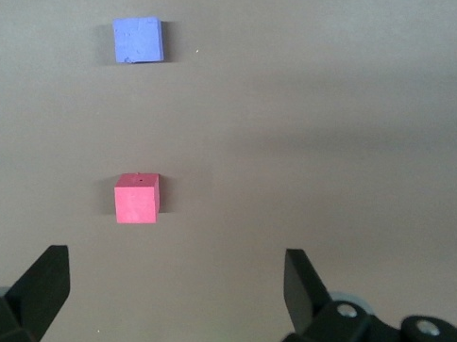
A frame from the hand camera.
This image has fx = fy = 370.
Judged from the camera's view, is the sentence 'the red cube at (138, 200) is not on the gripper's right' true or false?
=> true
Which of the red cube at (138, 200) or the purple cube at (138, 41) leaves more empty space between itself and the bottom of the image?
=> the purple cube
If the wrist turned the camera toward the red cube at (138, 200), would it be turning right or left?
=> left
